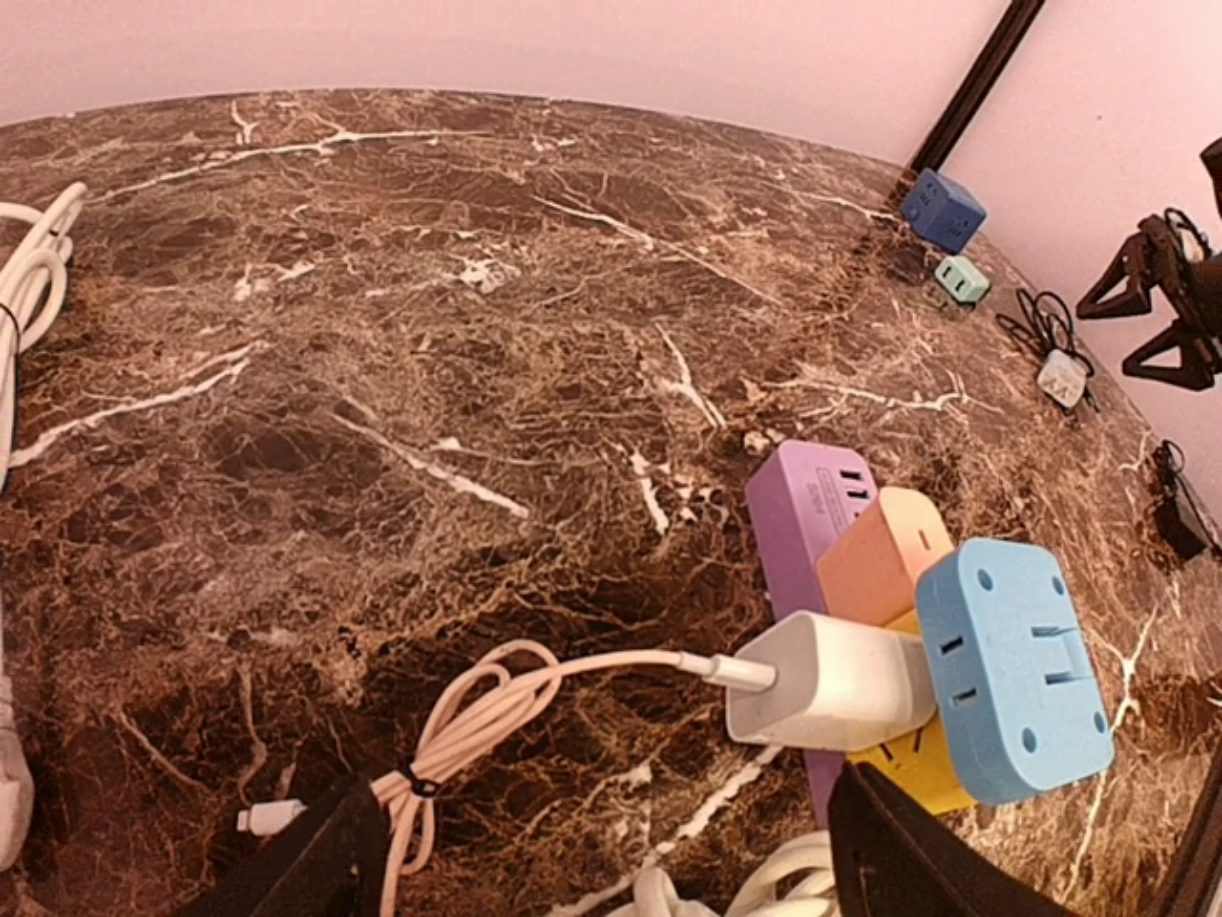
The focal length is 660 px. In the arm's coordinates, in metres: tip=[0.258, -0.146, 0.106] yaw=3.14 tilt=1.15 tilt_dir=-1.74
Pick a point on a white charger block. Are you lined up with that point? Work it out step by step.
White charger block: pixel (854, 686)
Where the gripper would land if lowered vertically: (494, 858)
Offset right in the picture ≈ 0.068 m
Offset up in the picture ≈ 0.031 m
Picture right, in the arm's axes = (cos(yaw), sin(yaw)) = (cos(3.14), sin(3.14)) = (-1.000, 0.002)
Picture up, in the arm's axes = (-sin(yaw), cos(yaw)) = (-0.002, -1.000)
Move = offset right × picture right + offset up × picture up = 0.068 × (-1.000, 0.002) + 0.031 × (-0.002, -1.000) = (-0.068, -0.031) m
Target = tip + move = (0.258, -0.146) + (-0.068, -0.031) = (0.190, -0.177) m
Distance to move = √((-0.068)² + (-0.031)²) = 0.075 m
Lined up (within 0.02 m)? 0.075 ≥ 0.02, so no
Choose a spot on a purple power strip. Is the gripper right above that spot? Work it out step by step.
Purple power strip: pixel (812, 488)
Where the gripper would land if lowered vertically: (494, 858)
Offset right in the picture ≈ 0.112 m
Offset up in the picture ≈ 0.137 m
Picture right, in the arm's axes = (cos(yaw), sin(yaw)) = (cos(3.14), sin(3.14)) = (-1.000, 0.002)
Picture up, in the arm's axes = (-sin(yaw), cos(yaw)) = (-0.002, -1.000)
Move = offset right × picture right + offset up × picture up = 0.112 × (-1.000, 0.002) + 0.137 × (-0.002, -1.000) = (-0.112, -0.137) m
Target = tip + move = (0.258, -0.146) + (-0.112, -0.137) = (0.146, -0.283) m
Distance to move = √((-0.112)² + (-0.137)²) = 0.177 m
Lined up (within 0.02 m)? 0.177 ≥ 0.02, so no
